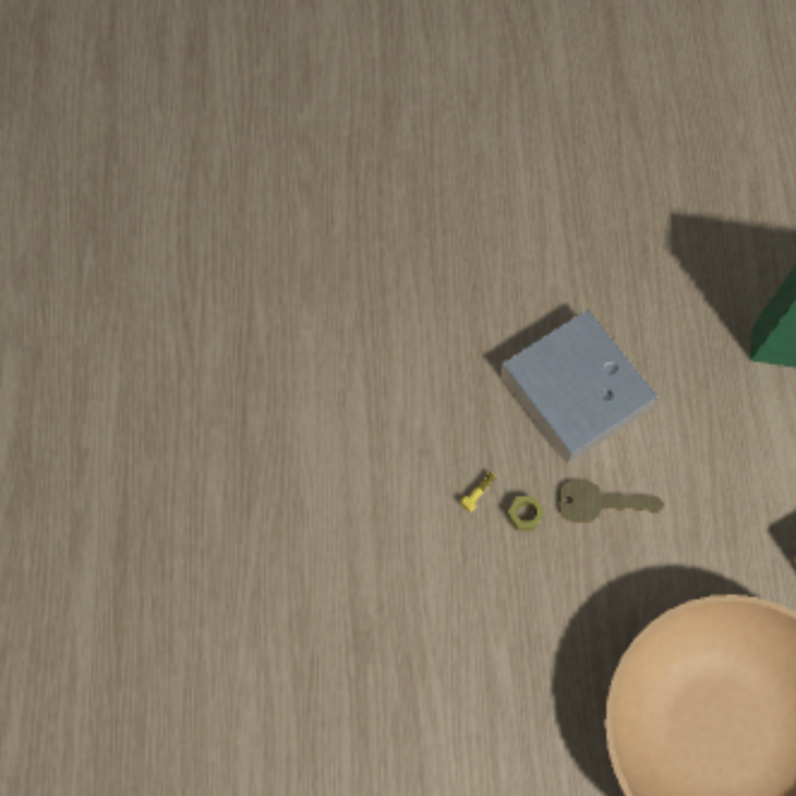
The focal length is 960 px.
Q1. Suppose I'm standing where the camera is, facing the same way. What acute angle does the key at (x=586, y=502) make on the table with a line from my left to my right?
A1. 4°.

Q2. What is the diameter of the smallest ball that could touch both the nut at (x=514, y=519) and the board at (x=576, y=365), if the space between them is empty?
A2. 3 centimeters.

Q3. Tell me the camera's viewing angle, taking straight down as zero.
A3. 22°.

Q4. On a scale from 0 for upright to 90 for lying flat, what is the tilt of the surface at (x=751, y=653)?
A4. 54°.

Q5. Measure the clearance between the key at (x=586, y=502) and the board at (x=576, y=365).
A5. 1 centimeter.

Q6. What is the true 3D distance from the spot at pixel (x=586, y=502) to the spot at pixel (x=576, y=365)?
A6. 7 centimeters.

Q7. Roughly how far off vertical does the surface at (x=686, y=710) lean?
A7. 90°.

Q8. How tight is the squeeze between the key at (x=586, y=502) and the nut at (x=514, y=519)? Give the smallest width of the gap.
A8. 1 centimeter.

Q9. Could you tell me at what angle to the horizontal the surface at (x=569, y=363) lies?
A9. 0°.

